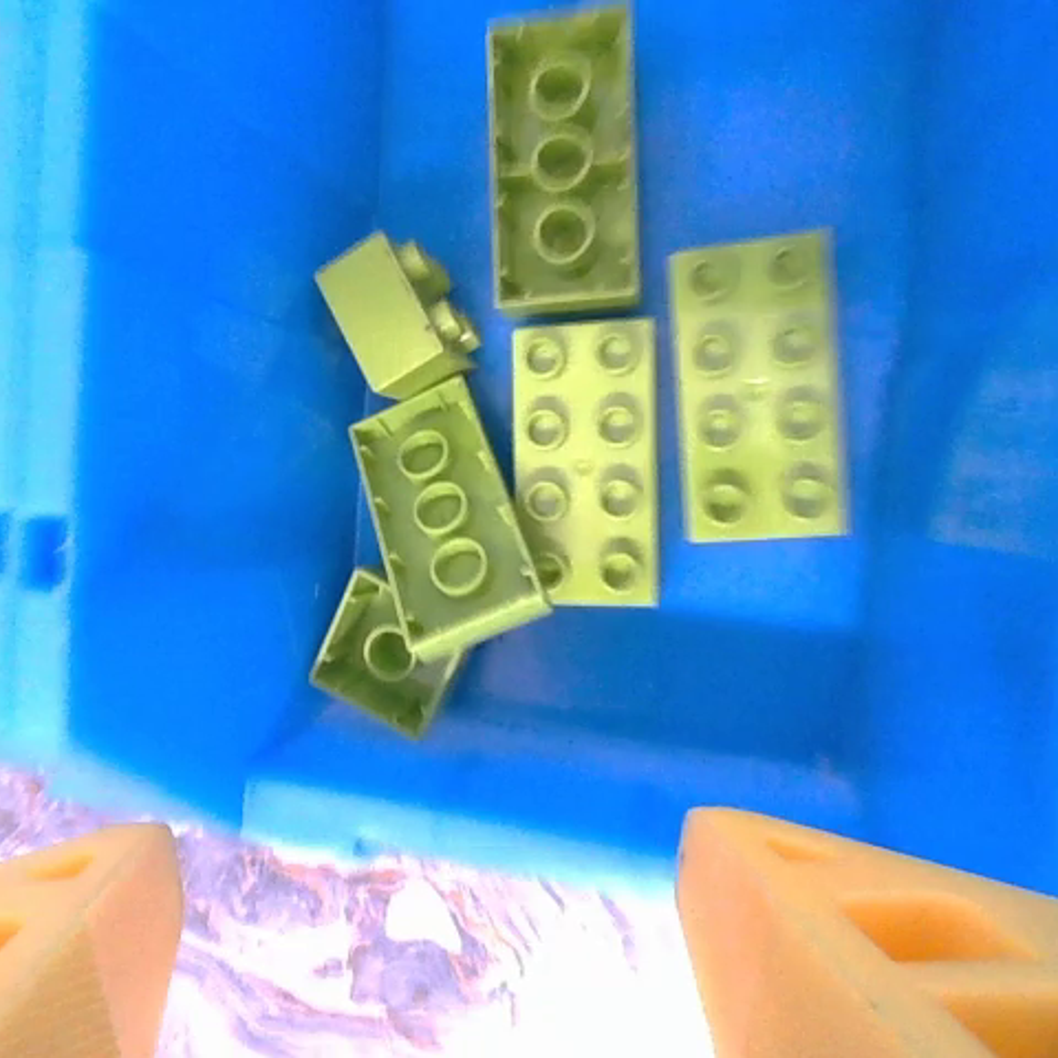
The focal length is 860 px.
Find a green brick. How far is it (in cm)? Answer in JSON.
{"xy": [558, 71], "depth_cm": 18.8}
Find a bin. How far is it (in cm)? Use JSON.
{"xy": [190, 446], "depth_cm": 16.3}
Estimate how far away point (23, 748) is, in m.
0.137
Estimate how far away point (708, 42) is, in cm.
19.8
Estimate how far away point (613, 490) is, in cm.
19.1
